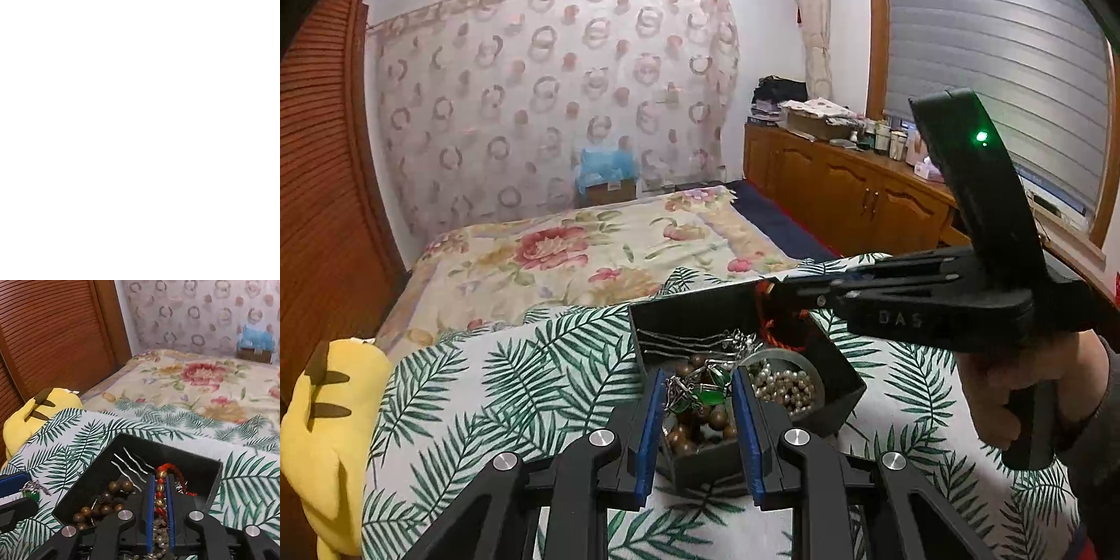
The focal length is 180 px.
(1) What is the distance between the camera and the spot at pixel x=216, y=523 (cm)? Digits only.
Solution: 6.5
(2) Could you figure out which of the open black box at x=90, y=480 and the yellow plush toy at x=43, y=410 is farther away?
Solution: yellow plush toy
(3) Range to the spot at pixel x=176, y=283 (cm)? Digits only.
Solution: 147.4
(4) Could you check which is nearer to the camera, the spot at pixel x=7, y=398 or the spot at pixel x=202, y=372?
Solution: spot at pixel x=7, y=398
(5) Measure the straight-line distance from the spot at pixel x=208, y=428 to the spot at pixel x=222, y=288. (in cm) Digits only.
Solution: 158.3
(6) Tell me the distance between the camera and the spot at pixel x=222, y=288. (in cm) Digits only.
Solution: 129.6
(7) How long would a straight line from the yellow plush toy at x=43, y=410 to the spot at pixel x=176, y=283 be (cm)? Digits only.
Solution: 177.0
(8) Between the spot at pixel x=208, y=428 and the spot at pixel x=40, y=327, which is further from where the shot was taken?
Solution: spot at pixel x=40, y=327
